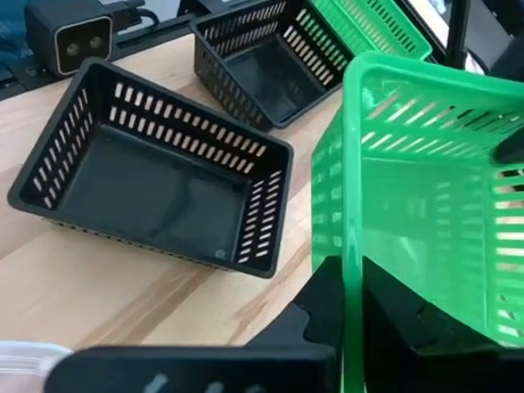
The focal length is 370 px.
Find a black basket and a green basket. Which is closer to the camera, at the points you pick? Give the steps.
Black basket: at (152, 174), depth ~ 27.9 cm
Green basket: at (508, 240), depth ~ 17.4 cm
Comparison: 17.4 < 27.9
Answer: green basket
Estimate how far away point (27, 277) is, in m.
0.218
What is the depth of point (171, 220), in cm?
27.4
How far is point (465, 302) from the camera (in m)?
0.174
